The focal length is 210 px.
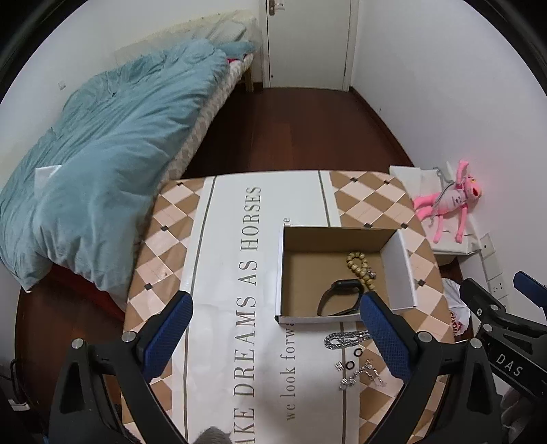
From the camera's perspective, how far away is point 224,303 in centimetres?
29.7

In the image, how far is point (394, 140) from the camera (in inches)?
47.73

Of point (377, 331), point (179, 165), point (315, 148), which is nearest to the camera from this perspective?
point (377, 331)

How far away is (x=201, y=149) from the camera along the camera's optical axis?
1248mm

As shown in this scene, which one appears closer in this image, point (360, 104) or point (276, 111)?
point (276, 111)

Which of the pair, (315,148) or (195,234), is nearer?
(195,234)

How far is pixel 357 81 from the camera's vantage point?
5.316 feet

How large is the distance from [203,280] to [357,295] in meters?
0.24

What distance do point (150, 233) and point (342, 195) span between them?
15.52 inches

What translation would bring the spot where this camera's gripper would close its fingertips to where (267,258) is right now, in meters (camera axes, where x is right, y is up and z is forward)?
(-0.011, -0.008, 0.206)

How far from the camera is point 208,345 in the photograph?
0.854 feet

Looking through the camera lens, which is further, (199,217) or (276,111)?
(276,111)

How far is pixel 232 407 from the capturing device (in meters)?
0.21

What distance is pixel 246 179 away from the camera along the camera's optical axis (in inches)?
17.15

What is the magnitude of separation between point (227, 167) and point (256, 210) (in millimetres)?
847

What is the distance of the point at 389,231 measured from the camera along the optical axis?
0.28m

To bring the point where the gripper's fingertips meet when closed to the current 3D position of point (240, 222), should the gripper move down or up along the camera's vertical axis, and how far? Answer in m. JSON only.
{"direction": "up", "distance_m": 0.051}

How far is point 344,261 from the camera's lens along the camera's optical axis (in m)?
0.33

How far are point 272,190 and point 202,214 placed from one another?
0.480 ft

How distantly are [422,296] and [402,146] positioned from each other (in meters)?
1.25

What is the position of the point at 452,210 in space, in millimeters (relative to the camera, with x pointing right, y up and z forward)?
(735, 90, 631)

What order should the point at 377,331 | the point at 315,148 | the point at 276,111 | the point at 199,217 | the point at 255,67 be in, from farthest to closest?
the point at 255,67, the point at 276,111, the point at 315,148, the point at 199,217, the point at 377,331

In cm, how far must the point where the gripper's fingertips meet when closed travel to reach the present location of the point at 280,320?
13.8

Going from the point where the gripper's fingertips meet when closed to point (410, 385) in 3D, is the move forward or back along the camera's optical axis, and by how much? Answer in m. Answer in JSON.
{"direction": "back", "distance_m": 0.090}

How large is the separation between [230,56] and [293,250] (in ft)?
5.11

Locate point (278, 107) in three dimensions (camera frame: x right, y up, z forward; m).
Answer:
(0.036, 1.067, 1.572)

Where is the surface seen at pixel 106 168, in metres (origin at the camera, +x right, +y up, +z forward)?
(-0.306, 0.115, 0.277)
